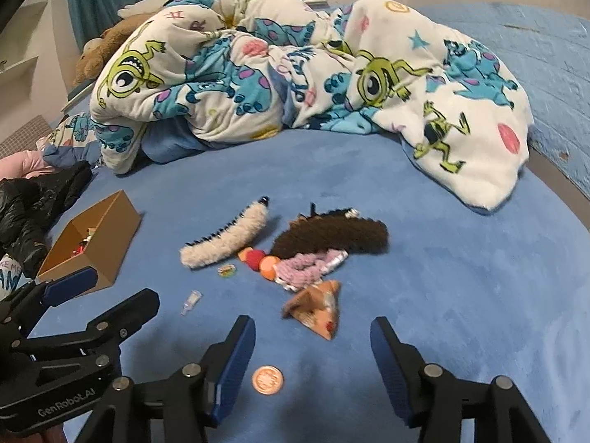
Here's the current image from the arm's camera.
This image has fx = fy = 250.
- Using depth, how far is the brown snack packet near (x=316, y=308) from the copper coin near (x=268, y=379) in cm? Tell me briefly.
- About 7.3cm apart.
- Can I get the width of the brown snack packet in cm? Answer in a sentence.
- It's about 4.1cm across.
- ok so the cream fuzzy hair clip near (x=228, y=240) and the copper coin, which one is further away from the camera in this shot
Answer in a sentence.
- The cream fuzzy hair clip is farther.
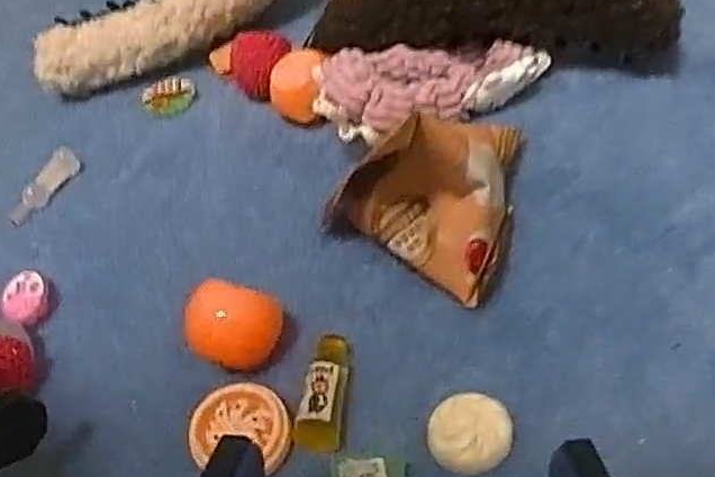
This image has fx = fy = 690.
- Using depth, how far is the cream swirl near (x=470, y=433) from the orange ball near (x=234, y=321) in cm? Tell me briefly.
- About 6.2cm apart.
- Can I get the width of the cream swirl in cm? Answer in a sentence.
- It's about 2.0cm across.
